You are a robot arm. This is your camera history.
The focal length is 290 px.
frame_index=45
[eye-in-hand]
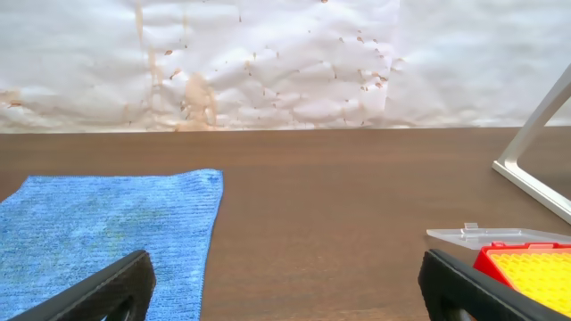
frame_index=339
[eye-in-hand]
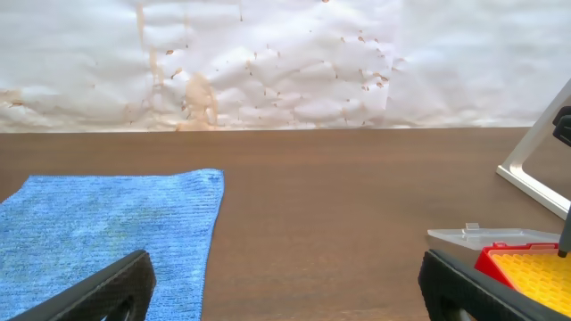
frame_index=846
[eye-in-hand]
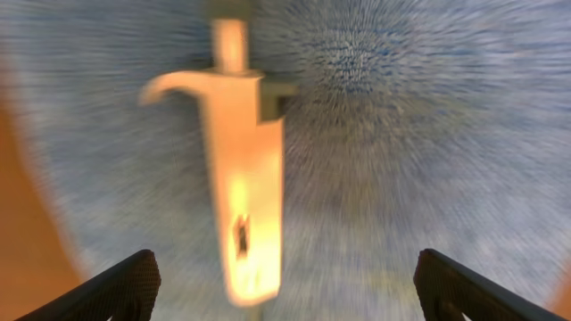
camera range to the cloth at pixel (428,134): 122 mm
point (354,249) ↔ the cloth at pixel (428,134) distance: 70 mm
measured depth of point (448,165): 127 mm
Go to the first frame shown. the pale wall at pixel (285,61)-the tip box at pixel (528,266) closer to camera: The tip box
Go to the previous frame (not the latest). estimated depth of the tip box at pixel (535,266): 241 mm
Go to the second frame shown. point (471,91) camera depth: 616 mm
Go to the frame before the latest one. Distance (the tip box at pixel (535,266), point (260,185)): 318 mm
